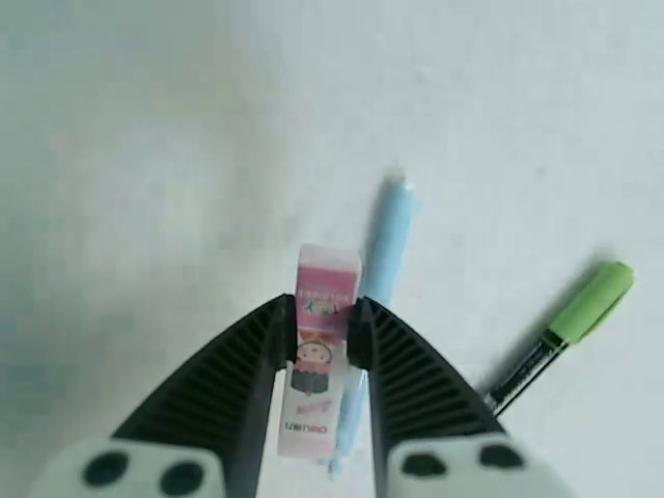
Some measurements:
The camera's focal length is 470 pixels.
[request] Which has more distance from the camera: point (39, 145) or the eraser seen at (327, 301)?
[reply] Point (39, 145).
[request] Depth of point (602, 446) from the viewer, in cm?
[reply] 23 cm.
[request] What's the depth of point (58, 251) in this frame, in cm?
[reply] 20 cm.
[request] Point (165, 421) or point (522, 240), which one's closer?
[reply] Point (165, 421).
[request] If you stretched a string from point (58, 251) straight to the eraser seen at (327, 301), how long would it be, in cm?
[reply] 13 cm.
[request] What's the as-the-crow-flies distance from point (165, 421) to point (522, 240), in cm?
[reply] 16 cm.
